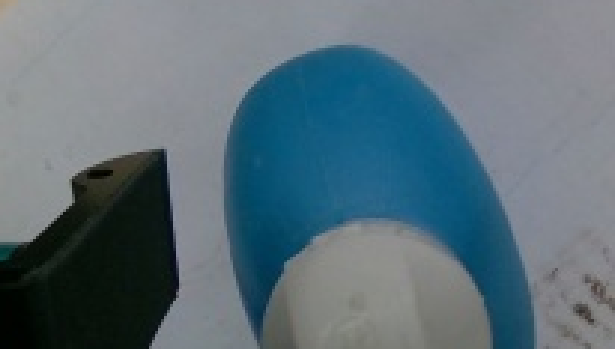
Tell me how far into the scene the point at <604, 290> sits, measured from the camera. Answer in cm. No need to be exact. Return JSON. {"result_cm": 26}
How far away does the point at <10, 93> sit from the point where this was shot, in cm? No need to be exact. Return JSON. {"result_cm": 30}
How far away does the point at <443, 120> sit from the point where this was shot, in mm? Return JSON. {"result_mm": 122}
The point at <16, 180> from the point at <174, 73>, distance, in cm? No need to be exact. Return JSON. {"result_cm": 9}
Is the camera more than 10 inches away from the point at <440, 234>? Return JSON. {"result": false}
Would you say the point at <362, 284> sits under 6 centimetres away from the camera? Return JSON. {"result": false}
